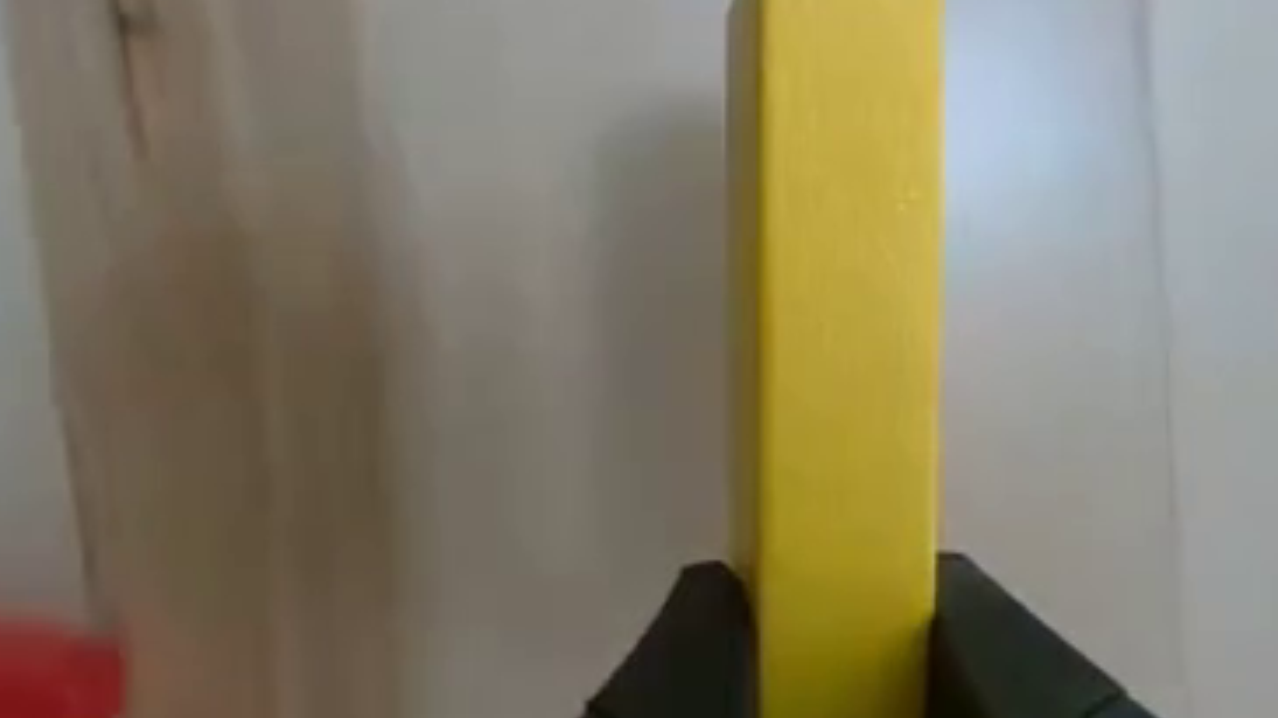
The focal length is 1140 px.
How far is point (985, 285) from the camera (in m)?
0.137
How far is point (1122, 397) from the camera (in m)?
0.139
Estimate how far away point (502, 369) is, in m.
0.135
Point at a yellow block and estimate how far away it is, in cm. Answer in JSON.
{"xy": [831, 29], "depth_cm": 8.6}
